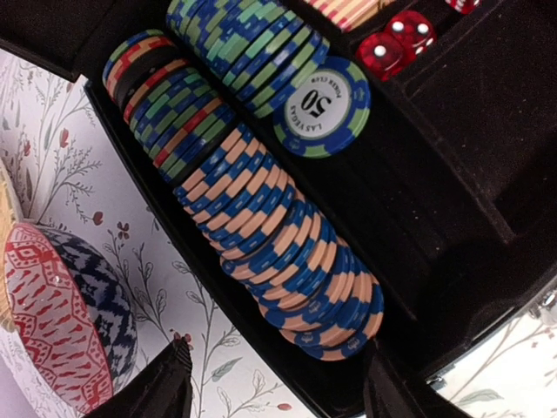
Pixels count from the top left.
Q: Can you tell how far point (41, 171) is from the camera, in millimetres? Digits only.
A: 196
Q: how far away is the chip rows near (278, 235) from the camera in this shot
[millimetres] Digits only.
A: 90
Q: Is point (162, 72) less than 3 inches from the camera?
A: No.
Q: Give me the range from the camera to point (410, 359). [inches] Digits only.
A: 3.4
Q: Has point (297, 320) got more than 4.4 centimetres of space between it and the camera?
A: Yes.
